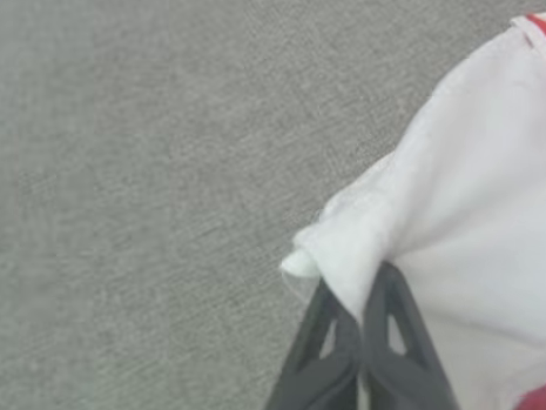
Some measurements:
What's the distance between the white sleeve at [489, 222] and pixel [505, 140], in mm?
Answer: My estimate is 26mm.
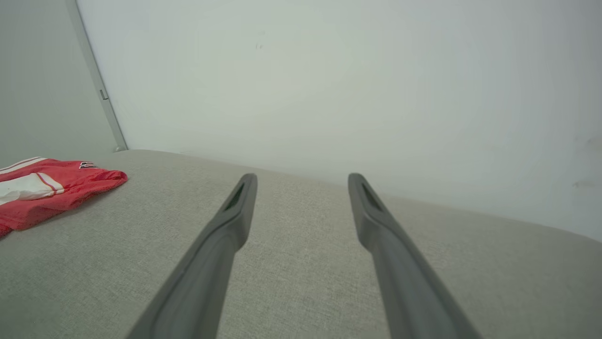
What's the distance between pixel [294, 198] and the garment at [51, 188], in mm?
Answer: My estimate is 423mm.
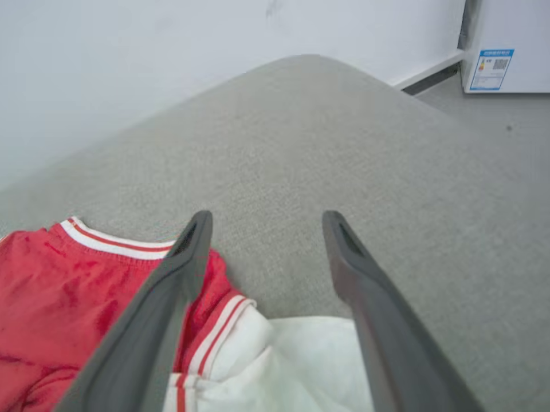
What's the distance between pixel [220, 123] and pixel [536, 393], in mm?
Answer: My estimate is 354mm.
